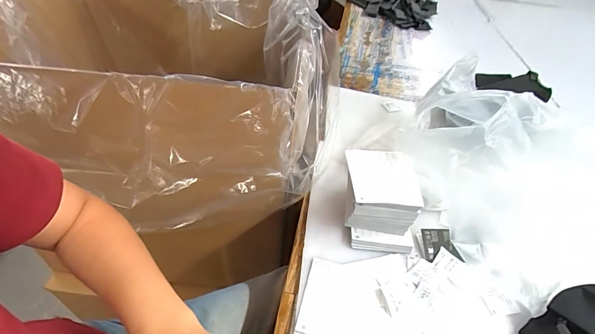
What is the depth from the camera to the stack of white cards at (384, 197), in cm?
48.7
